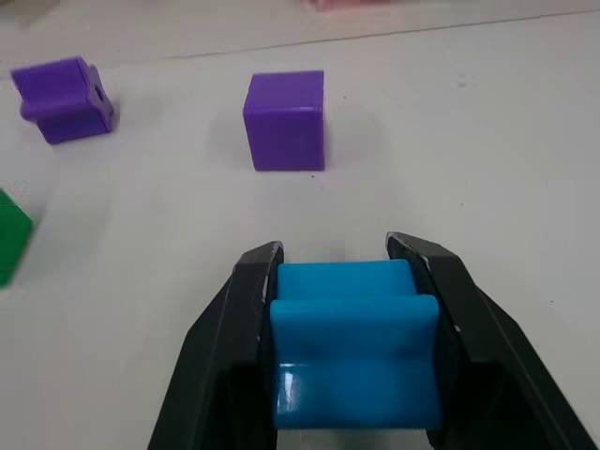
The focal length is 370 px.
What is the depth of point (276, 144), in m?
0.149
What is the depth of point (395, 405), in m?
0.065
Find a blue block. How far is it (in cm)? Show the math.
Location: (355, 352)
Endpoints: (353, 263), (359, 429)
Span in pixels = sqrt((359 - 353)^2 + (429 - 263)^2) = 166 px
Physical span: about 3.1 cm
Distance from the camera = focal length * physical span / span in pixels = 370 * 3.1 / 166 = 6.9 cm
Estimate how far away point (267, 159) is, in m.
0.155
